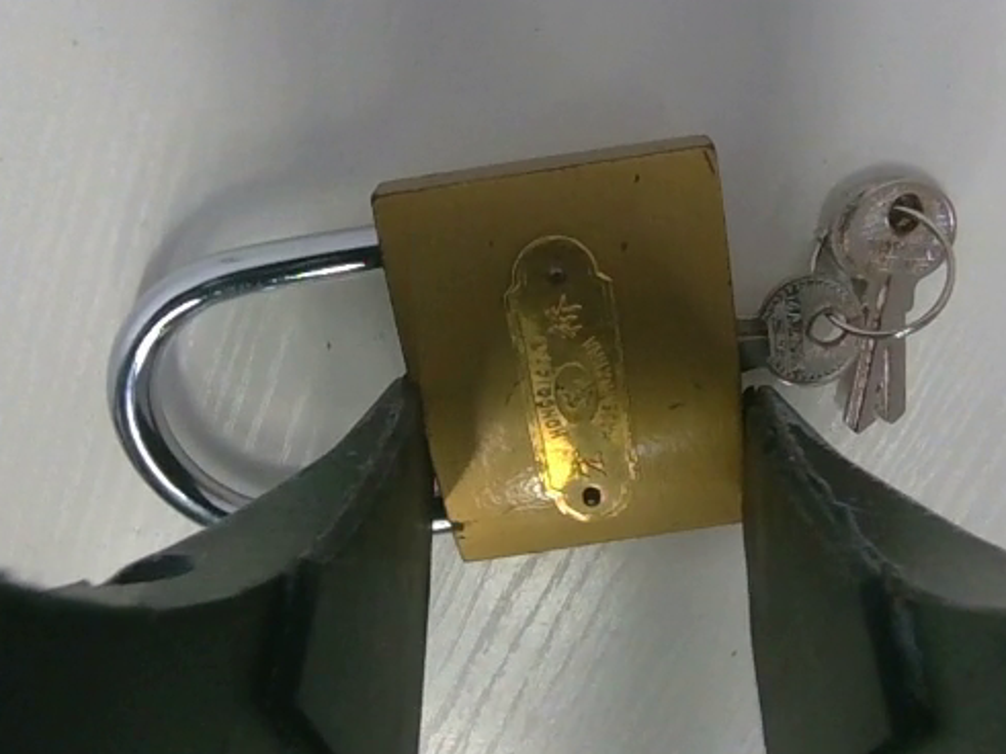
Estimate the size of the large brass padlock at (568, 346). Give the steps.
Real size ≈ 6.0 cm
Edges: (541, 161), (598, 542)
Size in pixels = √((598 − 541)² + (542 − 161)²) = 385 px
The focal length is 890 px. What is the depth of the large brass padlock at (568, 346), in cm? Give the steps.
Distance from the camera = focal length × real size / size in pixels = 890 × 6.0 / 385 = 13.9 cm
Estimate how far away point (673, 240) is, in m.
0.127
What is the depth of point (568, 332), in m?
0.129
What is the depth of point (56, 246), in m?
0.143
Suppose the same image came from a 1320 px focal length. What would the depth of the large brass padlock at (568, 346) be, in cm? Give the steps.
Distance from the camera = focal length × real size / size in pixels = 1320 × 6.0 / 385 = 20.6 cm
